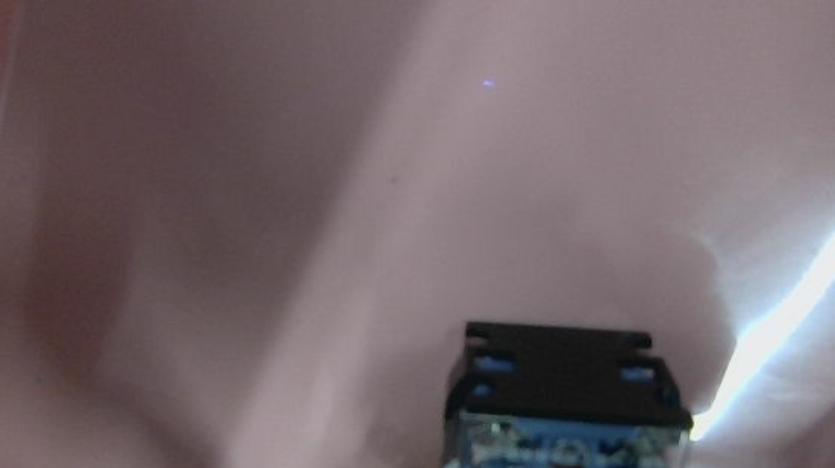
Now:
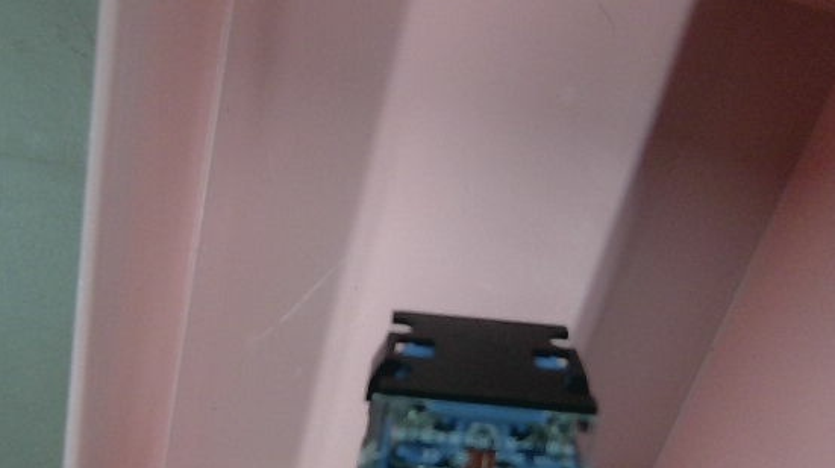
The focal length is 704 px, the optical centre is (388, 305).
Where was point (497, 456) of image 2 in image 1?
moved
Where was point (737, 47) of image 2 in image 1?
out of view
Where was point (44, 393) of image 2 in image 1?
out of view
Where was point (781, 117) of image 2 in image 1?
out of view
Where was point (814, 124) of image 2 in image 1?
out of view
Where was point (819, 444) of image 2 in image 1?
out of view
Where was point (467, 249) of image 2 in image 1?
[678, 129]
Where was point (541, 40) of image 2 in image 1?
out of view
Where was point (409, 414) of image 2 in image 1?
moved
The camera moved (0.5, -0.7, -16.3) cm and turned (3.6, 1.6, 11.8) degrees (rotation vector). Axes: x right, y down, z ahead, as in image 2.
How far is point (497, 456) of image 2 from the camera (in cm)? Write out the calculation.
Same point in image 1: it moved, so can't triangulate
Depth ≈ 10.3 cm
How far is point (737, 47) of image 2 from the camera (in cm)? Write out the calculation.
Same point in image 1: out of view, so can't triangulate
Depth ≈ 25.0 cm
